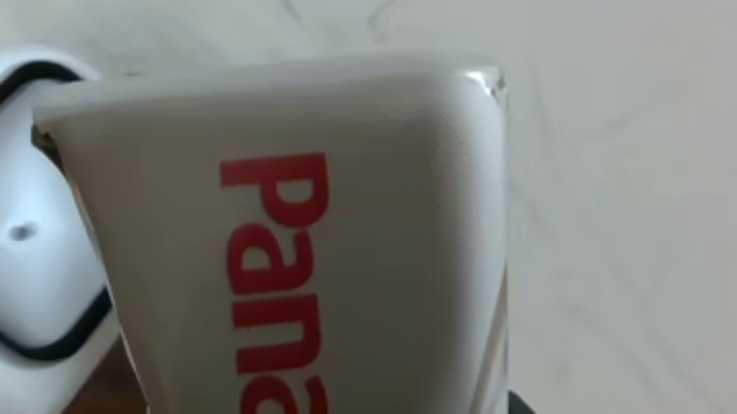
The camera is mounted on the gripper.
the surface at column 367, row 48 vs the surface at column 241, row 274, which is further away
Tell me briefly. Farther: the surface at column 367, row 48
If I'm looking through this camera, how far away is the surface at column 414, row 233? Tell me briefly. About 71 mm from the camera.
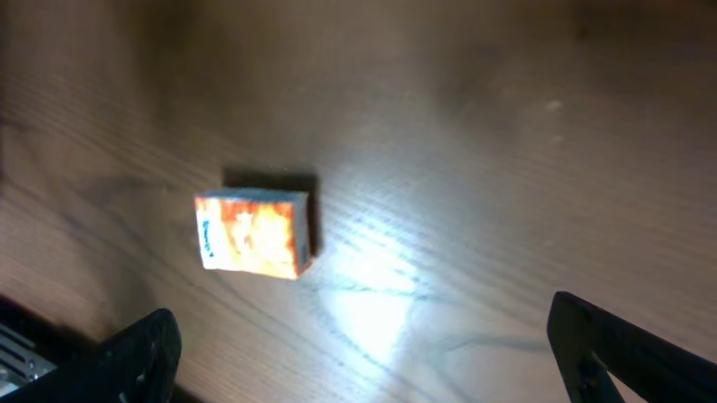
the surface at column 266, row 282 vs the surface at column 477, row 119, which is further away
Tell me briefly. Farther: the surface at column 266, row 282
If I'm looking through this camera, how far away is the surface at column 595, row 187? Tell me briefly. About 193 mm from the camera.
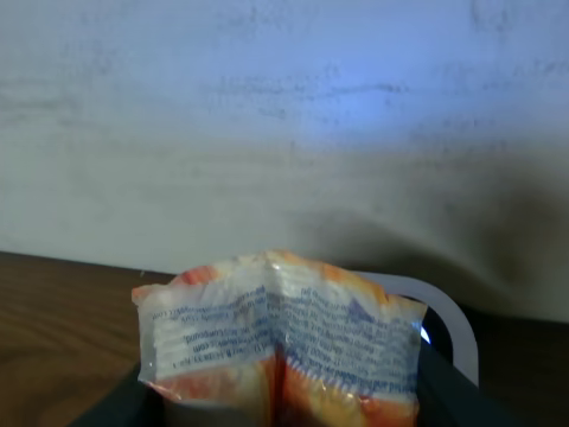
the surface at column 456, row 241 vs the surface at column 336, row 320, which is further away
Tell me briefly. Farther: the surface at column 456, row 241
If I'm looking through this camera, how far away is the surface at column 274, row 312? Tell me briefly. About 70 mm from the camera.
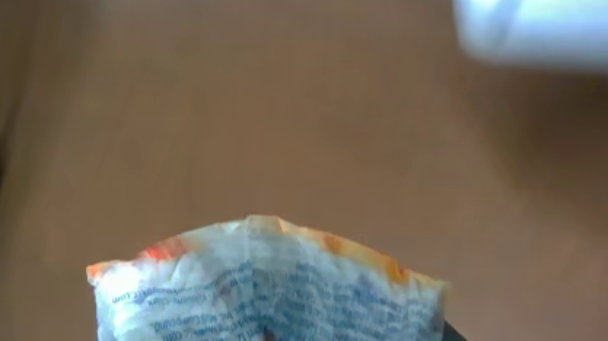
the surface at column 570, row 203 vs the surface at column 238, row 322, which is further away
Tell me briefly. Farther: the surface at column 570, row 203
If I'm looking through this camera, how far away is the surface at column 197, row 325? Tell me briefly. About 66 mm from the camera.
